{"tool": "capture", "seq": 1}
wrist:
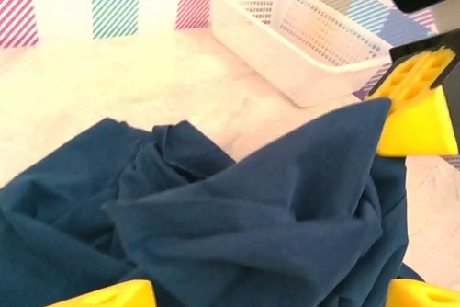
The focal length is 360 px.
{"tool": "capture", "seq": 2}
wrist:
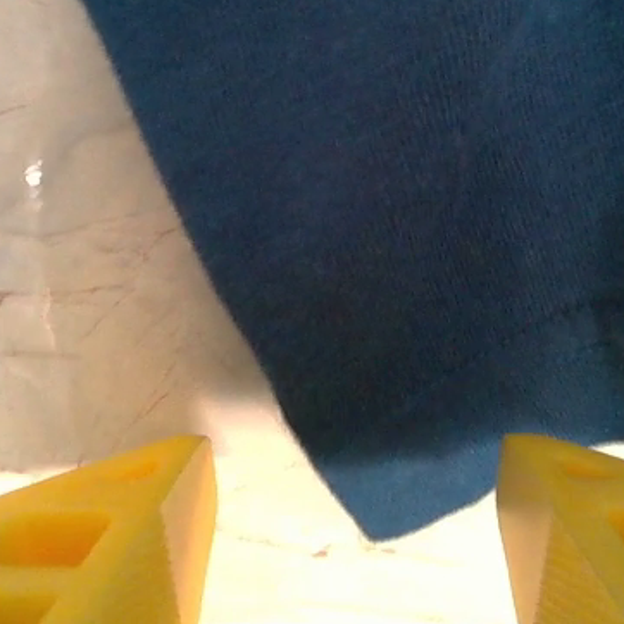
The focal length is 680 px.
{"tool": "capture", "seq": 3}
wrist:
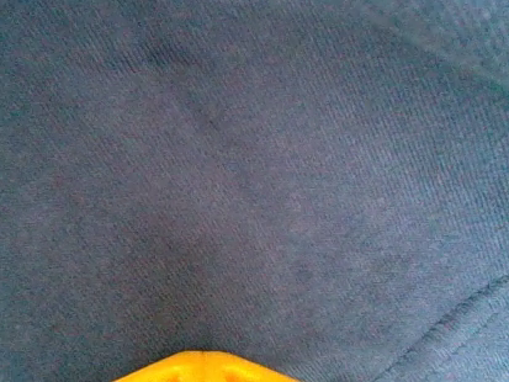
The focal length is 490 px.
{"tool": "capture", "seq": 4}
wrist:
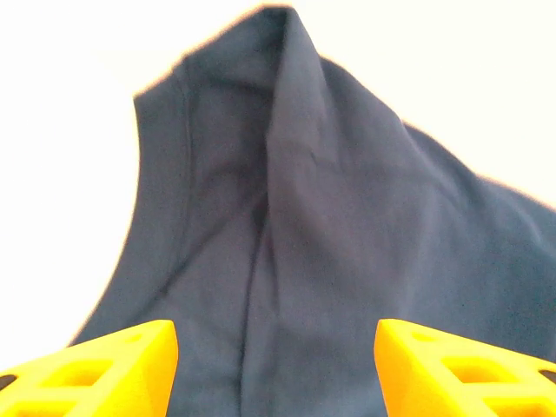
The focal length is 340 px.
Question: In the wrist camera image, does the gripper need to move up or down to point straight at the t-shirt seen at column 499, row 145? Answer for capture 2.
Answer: Up

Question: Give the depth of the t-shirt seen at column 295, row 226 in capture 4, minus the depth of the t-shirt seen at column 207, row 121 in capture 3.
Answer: 7.9 centimeters

